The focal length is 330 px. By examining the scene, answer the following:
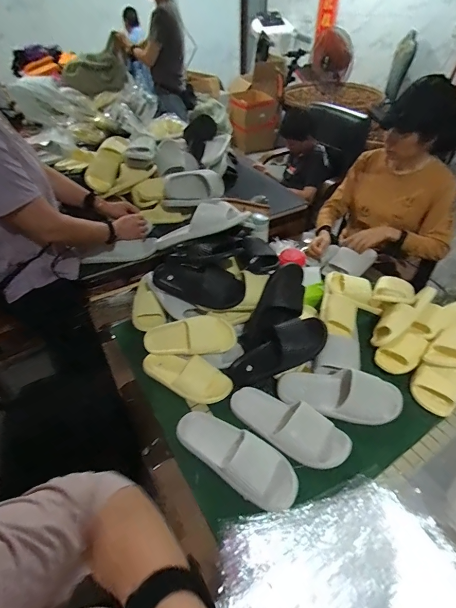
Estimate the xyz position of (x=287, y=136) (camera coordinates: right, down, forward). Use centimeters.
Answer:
(33.1, -92.8, 182.9)

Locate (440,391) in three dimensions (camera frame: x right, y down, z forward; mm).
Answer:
(502, 207, 781)

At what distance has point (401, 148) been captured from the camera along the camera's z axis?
1.049 metres

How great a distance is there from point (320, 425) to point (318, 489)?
0.121 meters

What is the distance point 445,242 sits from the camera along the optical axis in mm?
1136

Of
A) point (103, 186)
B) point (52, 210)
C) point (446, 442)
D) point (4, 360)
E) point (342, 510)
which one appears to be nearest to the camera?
point (342, 510)

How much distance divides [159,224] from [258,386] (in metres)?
0.722

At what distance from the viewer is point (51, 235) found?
0.897m

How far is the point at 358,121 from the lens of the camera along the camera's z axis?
1.681 metres

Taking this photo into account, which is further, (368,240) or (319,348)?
(368,240)

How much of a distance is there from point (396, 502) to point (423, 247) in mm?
873

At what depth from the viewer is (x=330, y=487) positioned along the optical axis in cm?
65.9

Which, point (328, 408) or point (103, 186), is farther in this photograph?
point (103, 186)

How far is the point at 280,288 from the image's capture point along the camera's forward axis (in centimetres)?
86.5

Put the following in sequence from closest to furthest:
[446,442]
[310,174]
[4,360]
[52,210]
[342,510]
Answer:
[342,510] → [446,442] → [52,210] → [4,360] → [310,174]

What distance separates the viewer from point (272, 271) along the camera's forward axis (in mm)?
913

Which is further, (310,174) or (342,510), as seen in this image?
(310,174)

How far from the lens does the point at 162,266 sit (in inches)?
37.15

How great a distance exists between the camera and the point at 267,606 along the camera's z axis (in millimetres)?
520

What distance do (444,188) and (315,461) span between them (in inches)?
37.68

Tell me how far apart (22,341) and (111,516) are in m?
1.320

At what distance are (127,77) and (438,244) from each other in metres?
2.346

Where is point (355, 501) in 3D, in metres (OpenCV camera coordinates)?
(0.231, 0.356, 0.598)
